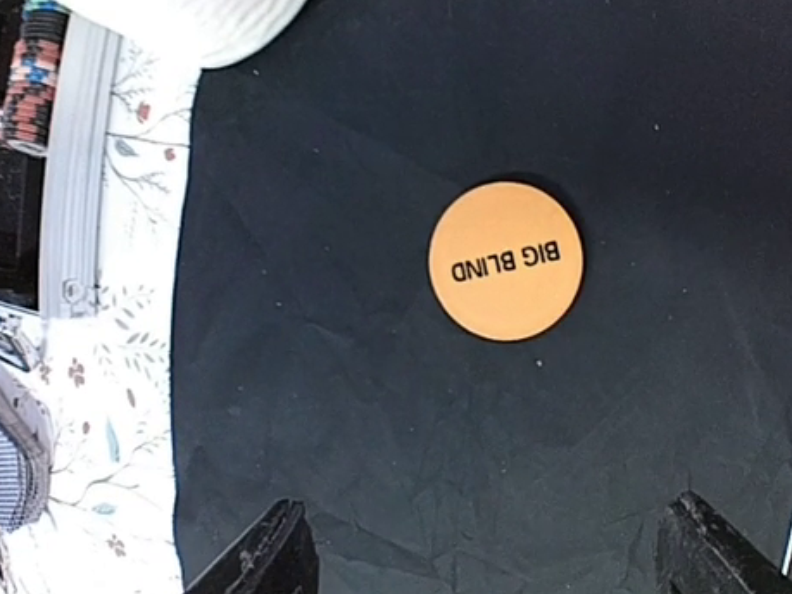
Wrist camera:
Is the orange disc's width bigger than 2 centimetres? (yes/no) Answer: Yes
